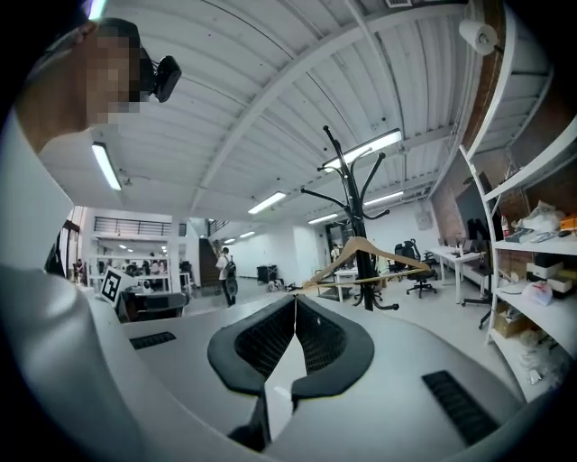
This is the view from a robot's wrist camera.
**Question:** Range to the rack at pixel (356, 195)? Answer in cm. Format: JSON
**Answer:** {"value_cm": 49.1}

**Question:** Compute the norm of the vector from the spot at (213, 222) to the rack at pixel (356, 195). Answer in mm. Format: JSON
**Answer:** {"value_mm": 6082}

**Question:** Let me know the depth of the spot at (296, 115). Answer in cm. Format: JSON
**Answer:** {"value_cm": 140.1}

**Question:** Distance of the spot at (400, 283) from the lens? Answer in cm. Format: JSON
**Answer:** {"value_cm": 306.7}

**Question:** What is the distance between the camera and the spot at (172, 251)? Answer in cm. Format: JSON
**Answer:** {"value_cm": 278.1}

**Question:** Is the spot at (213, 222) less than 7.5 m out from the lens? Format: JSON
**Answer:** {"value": true}

